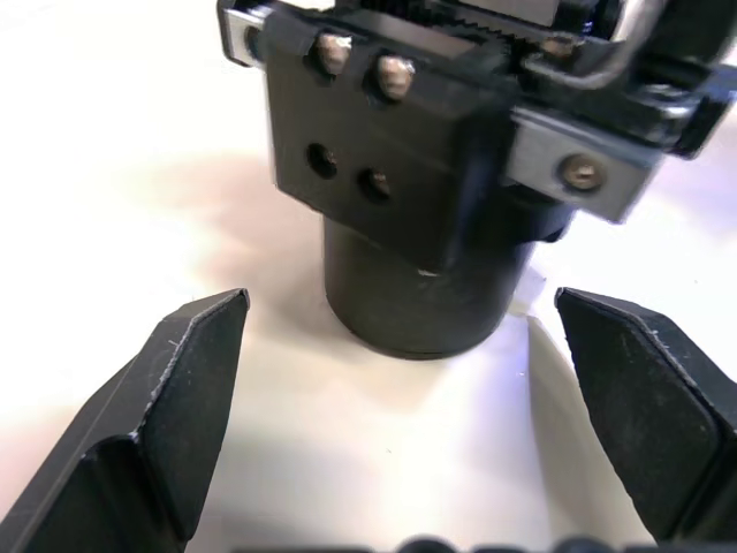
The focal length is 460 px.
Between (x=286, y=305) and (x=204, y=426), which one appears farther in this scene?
(x=286, y=305)

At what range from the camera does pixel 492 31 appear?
0.070 m

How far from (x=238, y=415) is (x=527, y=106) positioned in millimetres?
78

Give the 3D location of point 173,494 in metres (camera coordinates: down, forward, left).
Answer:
(0.032, 0.064, 0.027)

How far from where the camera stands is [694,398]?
61 mm

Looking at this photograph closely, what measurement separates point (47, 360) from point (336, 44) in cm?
9.1

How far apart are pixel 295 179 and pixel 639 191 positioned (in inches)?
1.99

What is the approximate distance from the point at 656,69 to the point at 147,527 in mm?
92

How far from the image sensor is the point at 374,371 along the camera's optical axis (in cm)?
10.2

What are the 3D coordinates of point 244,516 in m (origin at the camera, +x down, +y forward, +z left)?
(0.044, 0.080, 0.021)

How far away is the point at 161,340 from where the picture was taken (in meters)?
0.070

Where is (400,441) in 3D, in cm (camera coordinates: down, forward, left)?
(3.4, 9.1, -0.7)

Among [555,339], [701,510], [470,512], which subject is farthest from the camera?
[555,339]

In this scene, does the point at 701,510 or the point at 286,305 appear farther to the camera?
the point at 286,305

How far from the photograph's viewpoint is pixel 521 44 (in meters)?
0.068

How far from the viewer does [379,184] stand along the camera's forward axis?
6.8 cm

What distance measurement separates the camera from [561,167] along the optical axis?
0.064 metres

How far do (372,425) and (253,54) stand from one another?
0.075 meters

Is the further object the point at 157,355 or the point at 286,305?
the point at 286,305

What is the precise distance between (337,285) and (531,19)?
6.2 cm

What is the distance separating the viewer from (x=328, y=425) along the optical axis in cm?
9.3

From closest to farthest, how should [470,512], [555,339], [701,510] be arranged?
[701,510] < [470,512] < [555,339]

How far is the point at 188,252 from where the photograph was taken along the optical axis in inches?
4.73
